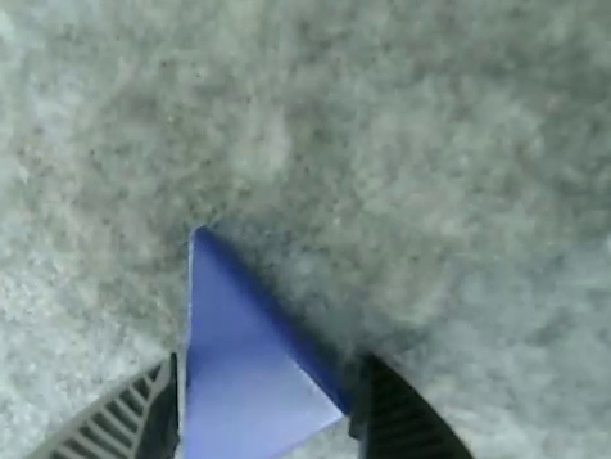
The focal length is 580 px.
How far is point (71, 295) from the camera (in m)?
0.125
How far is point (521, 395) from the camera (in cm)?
11.5
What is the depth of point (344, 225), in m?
0.108
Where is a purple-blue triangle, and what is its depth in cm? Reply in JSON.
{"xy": [261, 391], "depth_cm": 11.6}
